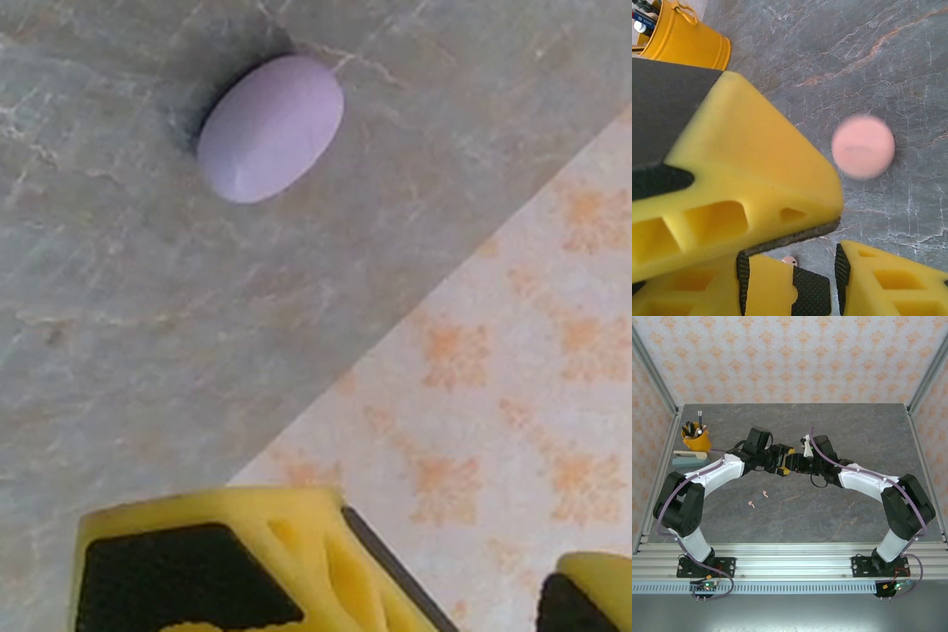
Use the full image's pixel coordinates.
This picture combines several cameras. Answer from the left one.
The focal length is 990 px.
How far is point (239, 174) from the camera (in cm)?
28.6
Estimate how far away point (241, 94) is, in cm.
27.9
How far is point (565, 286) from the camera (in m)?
0.701
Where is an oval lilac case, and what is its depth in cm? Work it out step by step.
Position in the image: (271, 129)
Opposite edges: (211, 185), (330, 66)
Apparent size = √((330 − 211)² + (185 − 66)²) = 168 px
Real size ≈ 4.9 cm
Distance from the camera = focal length × real size ÷ apparent size = 990 × 4.9 ÷ 168 = 28.9 cm
